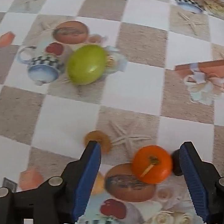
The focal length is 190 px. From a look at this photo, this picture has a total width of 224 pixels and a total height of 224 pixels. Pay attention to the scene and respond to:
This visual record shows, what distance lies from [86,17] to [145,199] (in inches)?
9.54

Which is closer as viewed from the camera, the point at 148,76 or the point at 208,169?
the point at 208,169

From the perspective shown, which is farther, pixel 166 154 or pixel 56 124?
pixel 56 124

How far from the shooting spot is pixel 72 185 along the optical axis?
80 mm

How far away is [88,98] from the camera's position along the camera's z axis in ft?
0.686

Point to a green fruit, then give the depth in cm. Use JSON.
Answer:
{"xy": [87, 64], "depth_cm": 18.6}

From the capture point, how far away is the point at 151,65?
22.1cm

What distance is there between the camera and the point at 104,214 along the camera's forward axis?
0.170 meters

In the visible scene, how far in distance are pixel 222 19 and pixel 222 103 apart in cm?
15.6

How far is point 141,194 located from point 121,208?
0.083 ft

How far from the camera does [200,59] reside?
0.222 m

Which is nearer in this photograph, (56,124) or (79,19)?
(56,124)

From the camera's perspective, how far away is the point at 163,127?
19.8 centimetres

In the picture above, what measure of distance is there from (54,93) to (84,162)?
0.442ft

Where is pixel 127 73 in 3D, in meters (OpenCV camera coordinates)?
(0.018, -0.044, 0.218)

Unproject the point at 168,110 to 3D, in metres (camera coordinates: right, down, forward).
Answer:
(0.062, -0.001, 0.204)

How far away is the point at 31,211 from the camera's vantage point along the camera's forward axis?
7.1 cm

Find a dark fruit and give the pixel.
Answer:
(176,164)

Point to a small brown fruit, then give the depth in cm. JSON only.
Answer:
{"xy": [98, 135], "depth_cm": 17.5}

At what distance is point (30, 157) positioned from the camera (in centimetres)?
18.9

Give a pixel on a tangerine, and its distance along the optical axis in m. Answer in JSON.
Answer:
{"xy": [152, 163], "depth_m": 0.156}
